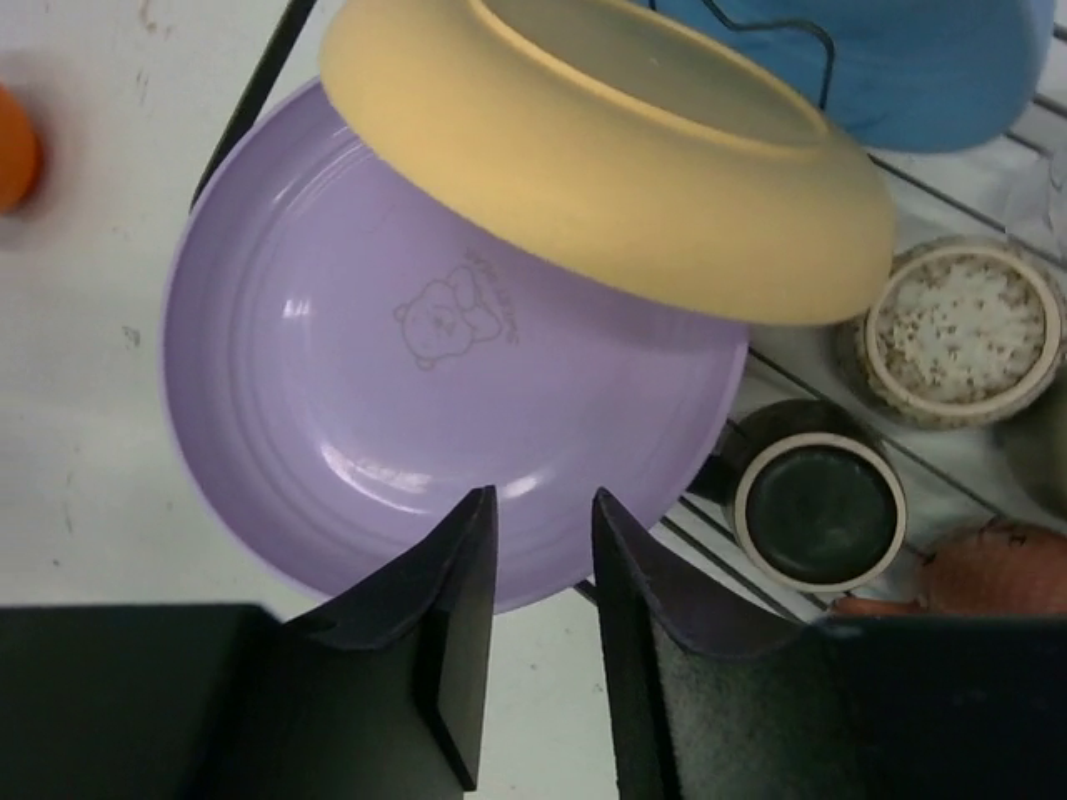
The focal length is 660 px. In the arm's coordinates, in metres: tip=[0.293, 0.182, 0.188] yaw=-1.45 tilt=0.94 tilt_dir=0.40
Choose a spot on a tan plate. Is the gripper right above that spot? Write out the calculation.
Tan plate: at (617, 157)
Where the gripper would land: (611, 470)
Error right in the picture ≈ 0.017 m
Error up in the picture ≈ 0.074 m
Picture right, in the arm's axes = (cos(yaw), sin(yaw)) = (cos(-1.45), sin(-1.45)) = (0.121, -0.993)
Picture up, in the arm's axes = (-sin(yaw), cos(yaw)) = (0.993, 0.121)
Move = error right · picture right + error up · picture up = 0.017 · (0.121, -0.993) + 0.074 · (0.993, 0.121) = (0.076, -0.008) m
Target = tip + move = (0.293, 0.182) + (0.076, -0.008) = (0.369, 0.174) m
Length of the move = √(0.076² + (-0.008)²) = 0.076 m
Lined up (within 0.02 m)? 0.076 ≥ 0.02, so no
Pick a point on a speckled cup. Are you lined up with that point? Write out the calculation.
Speckled cup: at (959, 342)
Where the gripper would land: (611, 470)
Error right in the picture ≈ 0.106 m
Error up in the picture ≈ 0.042 m
Picture right, in the arm's axes = (cos(yaw), sin(yaw)) = (cos(-1.45), sin(-1.45)) = (0.121, -0.993)
Picture up, in the arm's axes = (-sin(yaw), cos(yaw)) = (0.993, 0.121)
Move = error right · picture right + error up · picture up = 0.106 · (0.121, -0.993) + 0.042 · (0.993, 0.121) = (0.055, -0.100) m
Target = tip + move = (0.293, 0.182) + (0.055, -0.100) = (0.348, 0.082) m
Length of the move = √(0.055² + (-0.100)²) = 0.114 m
Lined up (within 0.02 m)? 0.114 ≥ 0.02, so no
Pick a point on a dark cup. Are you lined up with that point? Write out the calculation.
Dark cup: at (817, 509)
Where the gripper would land: (611, 470)
Error right in the picture ≈ 0.060 m
Error up in the picture ≈ -0.011 m
Picture right, in the arm's axes = (cos(yaw), sin(yaw)) = (cos(-1.45), sin(-1.45)) = (0.121, -0.993)
Picture up, in the arm's axes = (-sin(yaw), cos(yaw)) = (0.993, 0.121)
Move = error right · picture right + error up · picture up = 0.060 · (0.121, -0.993) + (-0.011) · (0.993, 0.121) = (-0.004, -0.061) m
Target = tip + move = (0.293, 0.182) + (-0.004, -0.061) = (0.289, 0.121) m
Length of the move = √((-0.004)² + (-0.061)²) = 0.061 m
Lined up (within 0.02 m)? 0.061 ≥ 0.02, so no
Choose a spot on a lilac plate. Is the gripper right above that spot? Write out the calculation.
Lilac plate: at (384, 417)
Where the gripper would land: (611, 470)
Error right in the picture ≈ -0.082 m
Error up in the picture ≈ 0.016 m
Picture right, in the arm's axes = (cos(yaw), sin(yaw)) = (cos(-1.45), sin(-1.45)) = (0.121, -0.993)
Picture up, in the arm's axes = (-sin(yaw), cos(yaw)) = (0.993, 0.121)
Move = error right · picture right + error up · picture up = -0.082 · (0.121, -0.993) + 0.016 · (0.993, 0.121) = (0.006, 0.083) m
Target = tip + move = (0.293, 0.182) + (0.006, 0.083) = (0.299, 0.265) m
Length of the move = √(0.006² + 0.083²) = 0.083 m
Lined up (within 0.02 m)? 0.083 ≥ 0.02, so no
